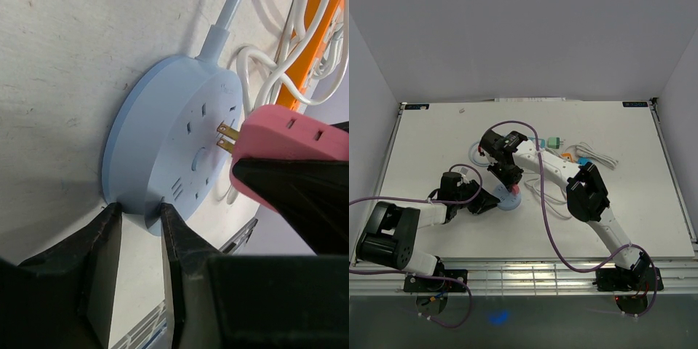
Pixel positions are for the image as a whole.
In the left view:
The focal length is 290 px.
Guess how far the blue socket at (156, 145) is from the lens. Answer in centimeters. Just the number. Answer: 12.5
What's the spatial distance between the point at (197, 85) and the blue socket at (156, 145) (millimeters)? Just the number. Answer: 34
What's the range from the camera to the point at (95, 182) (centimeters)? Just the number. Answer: 14.1
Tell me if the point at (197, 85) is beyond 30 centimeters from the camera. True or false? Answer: false
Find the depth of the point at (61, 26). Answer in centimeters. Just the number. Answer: 9.0
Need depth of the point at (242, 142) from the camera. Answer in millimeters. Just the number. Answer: 154
